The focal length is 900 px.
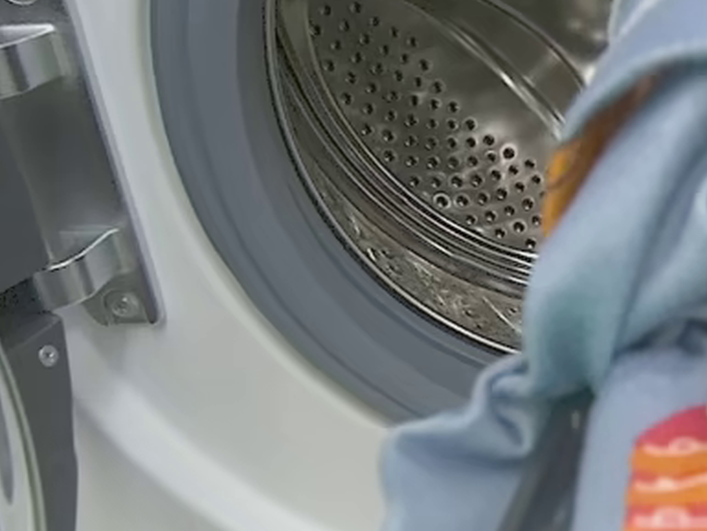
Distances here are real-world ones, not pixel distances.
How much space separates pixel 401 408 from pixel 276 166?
0.11 m

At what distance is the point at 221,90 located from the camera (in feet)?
1.11

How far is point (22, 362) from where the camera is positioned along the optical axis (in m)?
0.33

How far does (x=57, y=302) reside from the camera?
0.35m

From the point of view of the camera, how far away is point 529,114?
64.8cm

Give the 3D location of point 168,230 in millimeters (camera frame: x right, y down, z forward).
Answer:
(-63, -12, 365)

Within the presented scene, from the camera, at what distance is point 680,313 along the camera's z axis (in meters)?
0.08

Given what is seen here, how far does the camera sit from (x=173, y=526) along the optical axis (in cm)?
40.9

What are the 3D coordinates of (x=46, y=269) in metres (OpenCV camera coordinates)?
(-0.095, 0.001, 0.343)

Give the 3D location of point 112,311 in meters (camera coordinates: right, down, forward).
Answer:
(-0.084, 0.017, 0.381)

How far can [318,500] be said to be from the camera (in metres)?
0.41

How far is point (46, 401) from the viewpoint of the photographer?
0.34 metres

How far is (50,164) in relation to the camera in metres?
0.34
